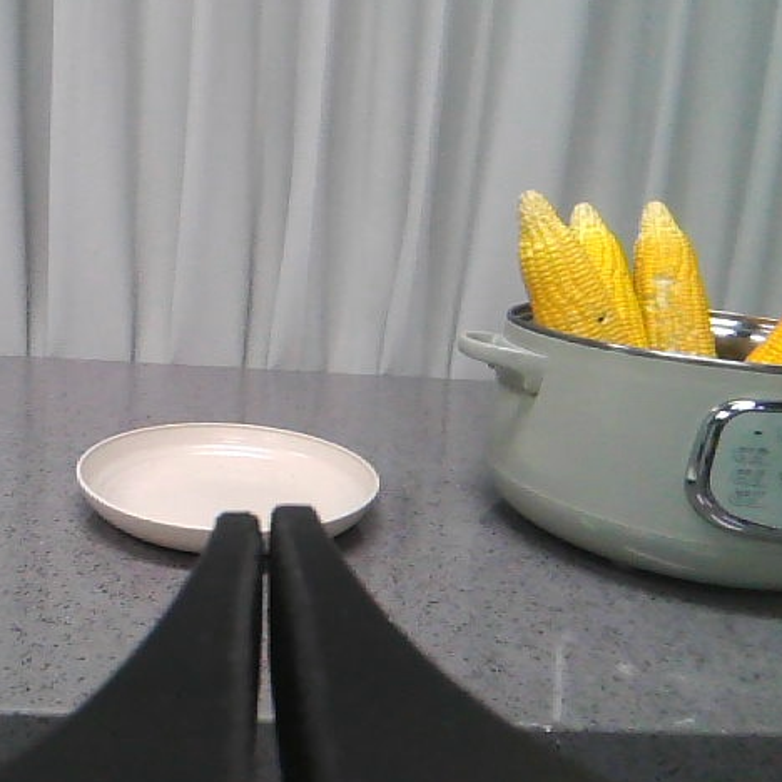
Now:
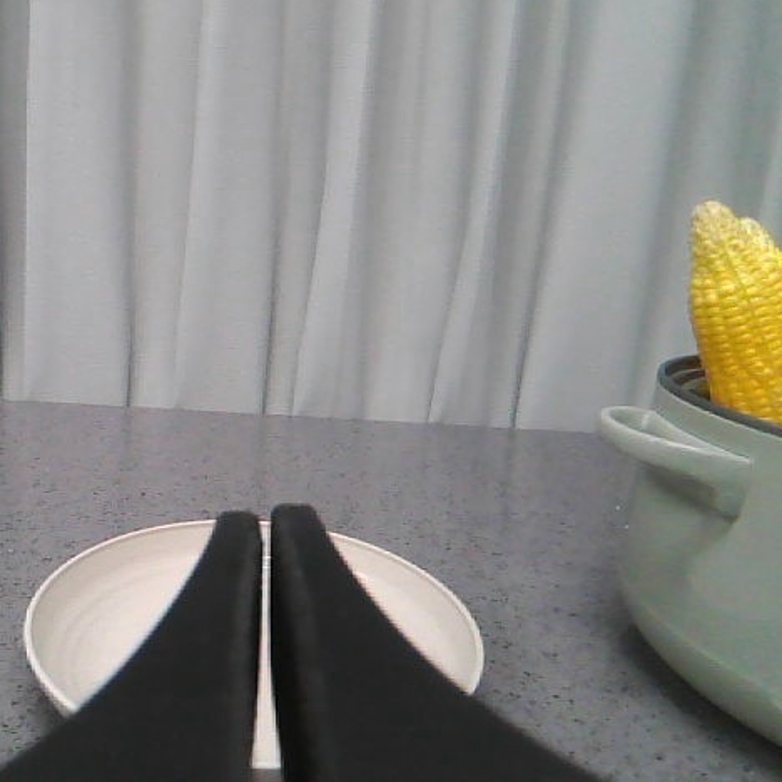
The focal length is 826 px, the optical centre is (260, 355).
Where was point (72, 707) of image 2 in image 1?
[112, 509]
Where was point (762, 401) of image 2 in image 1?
[560, 321]
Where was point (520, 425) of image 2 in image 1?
[451, 376]
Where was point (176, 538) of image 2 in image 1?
[178, 435]
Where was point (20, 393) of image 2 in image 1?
[45, 351]
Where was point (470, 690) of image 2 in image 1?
[361, 506]
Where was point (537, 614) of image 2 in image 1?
[431, 484]
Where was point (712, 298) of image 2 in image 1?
[529, 254]
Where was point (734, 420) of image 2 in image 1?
[538, 332]
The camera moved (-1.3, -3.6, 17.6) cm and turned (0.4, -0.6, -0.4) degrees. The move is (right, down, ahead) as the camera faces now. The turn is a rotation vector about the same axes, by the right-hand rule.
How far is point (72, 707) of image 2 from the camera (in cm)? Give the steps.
Same point in image 1: (112, 509)
Lens distortion: small
Without the rotation = (112, 509) rotated by (-0.4, 0.6, 0.4) degrees = (120, 514)
Disparity in y = 514 − 707 = -193 px
Pixels from centre = 514 − 355 = 159 px
Depth = (focal length × move down − pixels from centre × move ahead) / disparity = (826 × (-3.6) − 159 × 17.6) / (-193) = (-2973.6 − 2798.4) / (-193) = -5772 / (-193) = 29.9 cm
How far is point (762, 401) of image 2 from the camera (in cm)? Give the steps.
Same point in image 1: (560, 321)
Lens distortion: small
Without the rotation = (560, 321) rotated by (-0.4, 0.6, 0.4) degrees = (570, 329)
Disparity in x = 570 − 762 = -192 px
Pixels from centre = 570 − 260 = 310 px
Depth = (focal length × move right − pixels from centre × move ahead) / disparity = (826 × (-1.3) − 310 × 17.6) / (-192) = (-1073.8 − 5456) / (-192) = -6529.8 / (-192) = 34.0 cm
